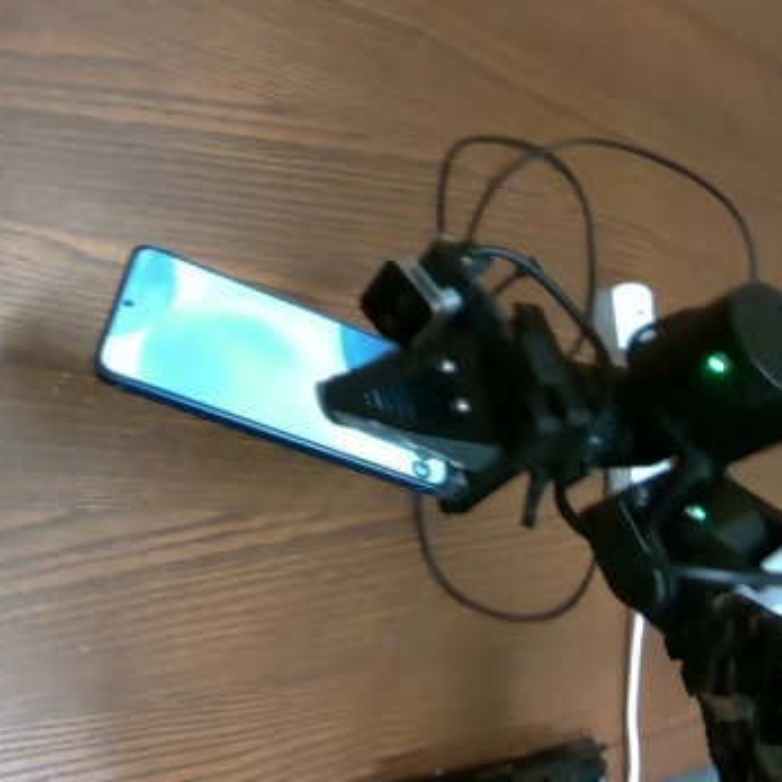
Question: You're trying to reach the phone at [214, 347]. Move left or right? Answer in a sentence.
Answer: With the gripper as reference, the phone at [214, 347] sits to the left.

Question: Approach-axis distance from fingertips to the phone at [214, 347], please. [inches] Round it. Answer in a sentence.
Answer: Along the tool axis, the phone at [214, 347] sits beyond the tool tip by 8in.

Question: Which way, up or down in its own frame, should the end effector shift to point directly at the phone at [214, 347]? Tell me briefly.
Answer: Shift down.

